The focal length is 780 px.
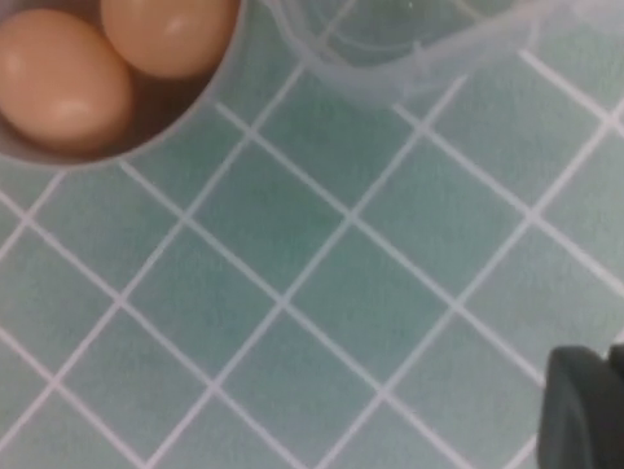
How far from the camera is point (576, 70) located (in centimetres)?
27.2

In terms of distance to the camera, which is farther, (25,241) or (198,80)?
(25,241)

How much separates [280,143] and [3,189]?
0.112 m

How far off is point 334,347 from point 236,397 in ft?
0.135

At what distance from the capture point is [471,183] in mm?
276

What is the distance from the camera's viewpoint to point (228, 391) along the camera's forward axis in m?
0.288

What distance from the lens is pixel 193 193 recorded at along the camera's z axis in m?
0.294

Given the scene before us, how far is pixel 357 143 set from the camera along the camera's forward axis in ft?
0.930

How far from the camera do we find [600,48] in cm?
27.1

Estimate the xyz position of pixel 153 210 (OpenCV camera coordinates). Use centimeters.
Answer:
(-6.0, -0.9, 29.6)

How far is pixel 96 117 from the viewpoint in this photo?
268 mm

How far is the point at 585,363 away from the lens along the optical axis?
0.107 m

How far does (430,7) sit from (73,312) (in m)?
0.174

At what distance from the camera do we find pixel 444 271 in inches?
10.88

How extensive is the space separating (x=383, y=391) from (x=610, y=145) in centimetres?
11.5

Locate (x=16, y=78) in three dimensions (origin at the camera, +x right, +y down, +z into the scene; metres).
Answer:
(-0.098, -0.052, 0.261)

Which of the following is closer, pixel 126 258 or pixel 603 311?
pixel 603 311

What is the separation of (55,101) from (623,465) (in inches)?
8.90

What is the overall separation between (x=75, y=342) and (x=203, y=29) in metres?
0.129

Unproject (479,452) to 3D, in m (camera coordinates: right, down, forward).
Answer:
(0.058, 0.076, 0.272)
